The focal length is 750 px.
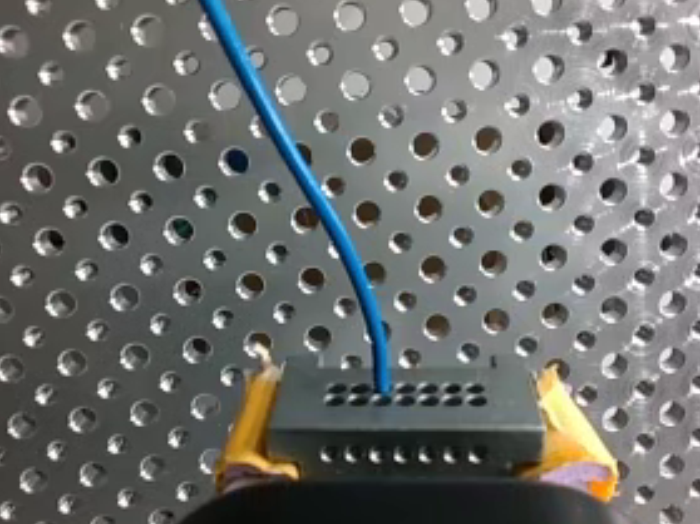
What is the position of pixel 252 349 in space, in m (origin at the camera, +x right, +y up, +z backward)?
(-0.033, -0.029, -0.253)

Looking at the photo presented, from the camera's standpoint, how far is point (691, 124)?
9.46 inches

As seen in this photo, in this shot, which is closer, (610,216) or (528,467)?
(528,467)

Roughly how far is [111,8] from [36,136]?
45 millimetres

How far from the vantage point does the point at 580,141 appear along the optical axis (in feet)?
0.79

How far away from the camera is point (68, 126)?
0.778ft

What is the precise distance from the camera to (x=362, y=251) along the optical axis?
0.25 meters

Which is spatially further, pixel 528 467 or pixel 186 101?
pixel 186 101

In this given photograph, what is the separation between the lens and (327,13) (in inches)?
9.14

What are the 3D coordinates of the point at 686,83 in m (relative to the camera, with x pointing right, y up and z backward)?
(0.107, 0.056, -0.238)

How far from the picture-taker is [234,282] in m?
0.25

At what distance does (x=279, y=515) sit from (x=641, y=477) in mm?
223

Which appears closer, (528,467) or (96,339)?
(528,467)

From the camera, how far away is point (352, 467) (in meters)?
0.11

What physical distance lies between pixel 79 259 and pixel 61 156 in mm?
32

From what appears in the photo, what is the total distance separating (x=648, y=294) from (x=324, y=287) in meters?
0.11

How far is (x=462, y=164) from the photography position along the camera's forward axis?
24.1cm

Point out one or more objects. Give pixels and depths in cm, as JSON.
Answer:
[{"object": "black connector", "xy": [407, 414], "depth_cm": 11.0}]
